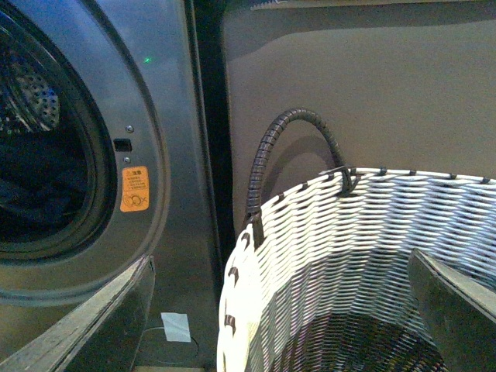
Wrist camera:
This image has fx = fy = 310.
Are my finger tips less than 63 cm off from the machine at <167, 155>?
yes
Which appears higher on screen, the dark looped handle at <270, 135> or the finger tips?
In the image, the dark looped handle at <270, 135> appears higher than the finger tips.
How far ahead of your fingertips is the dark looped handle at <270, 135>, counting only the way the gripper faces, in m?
The dark looped handle at <270, 135> is 0.175 m ahead.
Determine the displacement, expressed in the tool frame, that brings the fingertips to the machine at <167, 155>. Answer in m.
The hand-frame displacement from the fingertips to the machine at <167, 155> is 0.099 m left, 0.068 m down and 0.238 m forward.
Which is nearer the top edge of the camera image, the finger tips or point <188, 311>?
The finger tips are nearer the top of the camera image than point <188, 311>.
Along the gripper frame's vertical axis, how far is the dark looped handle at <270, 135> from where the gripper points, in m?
In gripper coordinates, the vertical correction needed to align with the dark looped handle at <270, 135> is 0.022 m down.
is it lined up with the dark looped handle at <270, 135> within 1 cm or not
no
